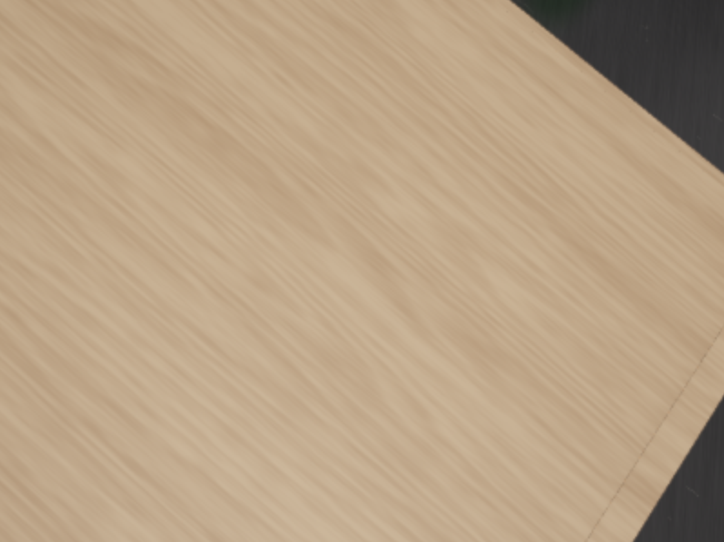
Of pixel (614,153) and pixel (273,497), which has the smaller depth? pixel (273,497)
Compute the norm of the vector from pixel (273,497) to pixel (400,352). approx. 56mm
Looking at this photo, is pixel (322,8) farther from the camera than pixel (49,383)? yes
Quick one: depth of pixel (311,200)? approx. 280mm
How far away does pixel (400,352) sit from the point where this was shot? approx. 274mm
